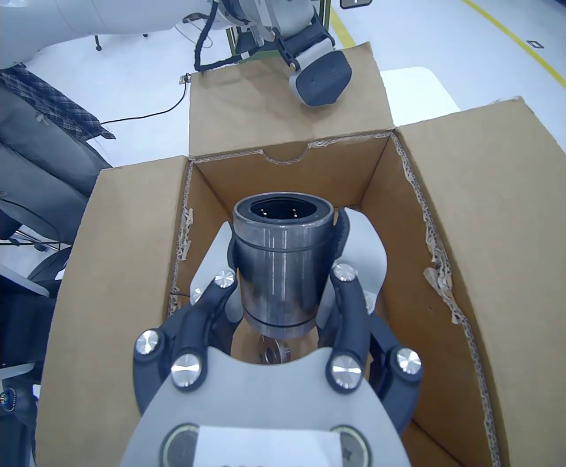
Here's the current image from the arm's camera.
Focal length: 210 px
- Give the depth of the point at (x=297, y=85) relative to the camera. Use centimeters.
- 19.3 cm
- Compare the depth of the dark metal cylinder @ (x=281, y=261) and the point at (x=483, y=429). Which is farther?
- the point at (x=483, y=429)
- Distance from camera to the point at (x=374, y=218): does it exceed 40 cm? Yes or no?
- no
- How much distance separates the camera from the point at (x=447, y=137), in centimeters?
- 18.8 cm
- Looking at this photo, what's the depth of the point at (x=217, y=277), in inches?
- 3.3 in
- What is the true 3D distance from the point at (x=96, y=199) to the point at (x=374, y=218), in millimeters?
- 346 mm
